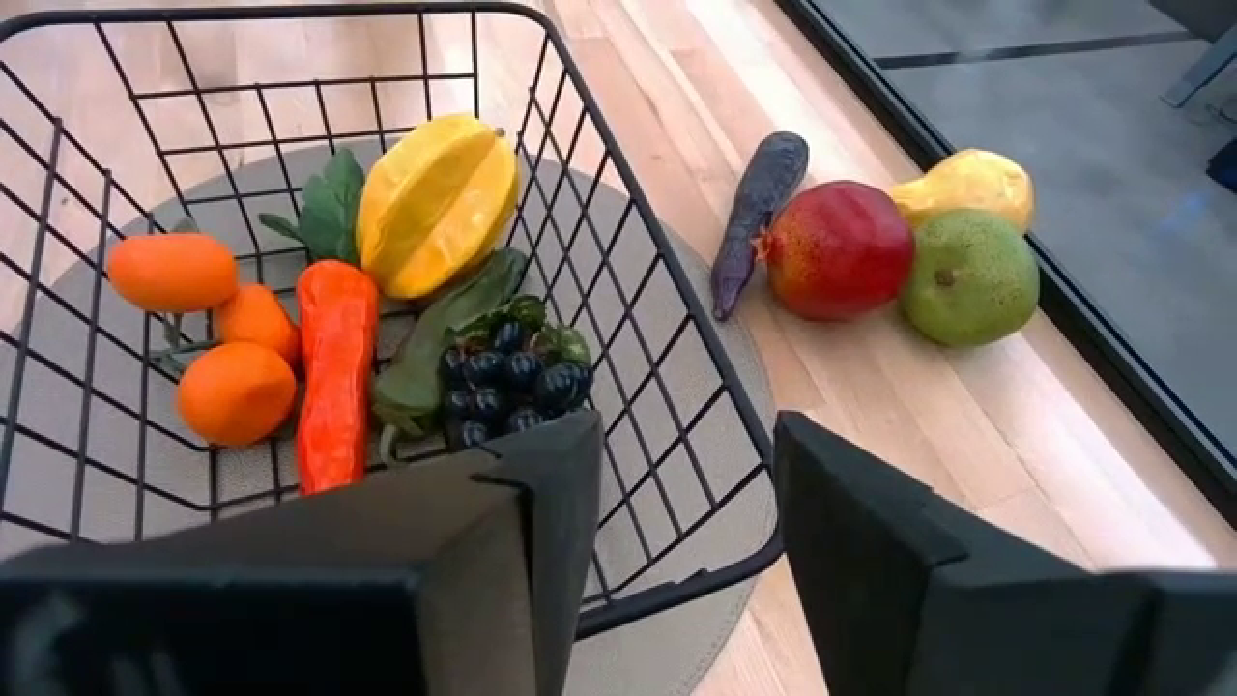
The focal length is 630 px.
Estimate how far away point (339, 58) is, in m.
0.445
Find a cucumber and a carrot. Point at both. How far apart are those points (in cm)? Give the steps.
Cucumber: pixel (449, 329), depth ≈ 27.6 cm
Carrot: pixel (333, 368), depth ≈ 27.4 cm
Offset across the image ≈ 5.3 cm
Depth offset = 27.6 - 27.4 = 0.2 cm
Distance = √(offset across the image² + depth offset²) = √(5.3² + 0.2²) = 5.3 cm
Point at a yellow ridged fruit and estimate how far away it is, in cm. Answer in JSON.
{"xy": [441, 200], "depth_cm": 29.7}
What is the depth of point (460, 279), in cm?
31.5
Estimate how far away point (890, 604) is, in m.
0.067
